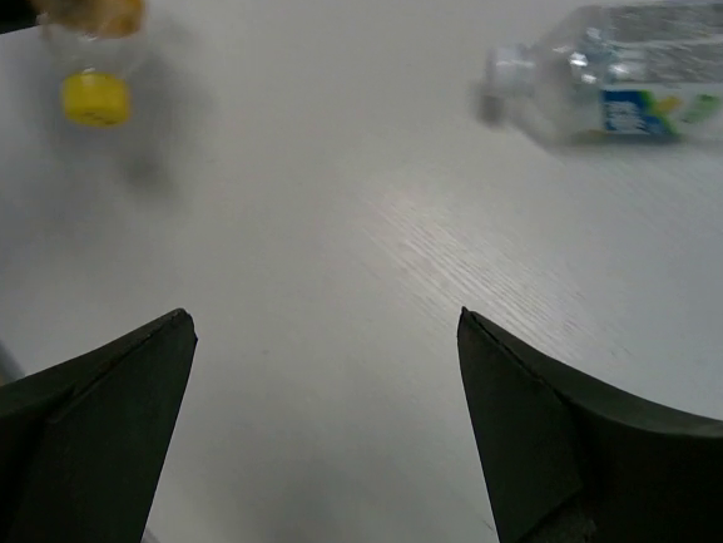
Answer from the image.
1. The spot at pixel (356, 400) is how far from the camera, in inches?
12.3 inches
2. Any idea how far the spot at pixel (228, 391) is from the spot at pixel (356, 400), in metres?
0.085 metres
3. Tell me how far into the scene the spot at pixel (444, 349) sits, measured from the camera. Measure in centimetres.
31.2 centimetres
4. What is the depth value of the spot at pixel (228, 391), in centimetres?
32.3 centimetres
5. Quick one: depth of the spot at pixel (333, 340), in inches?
12.6 inches
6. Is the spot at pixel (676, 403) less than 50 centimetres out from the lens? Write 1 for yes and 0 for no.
1
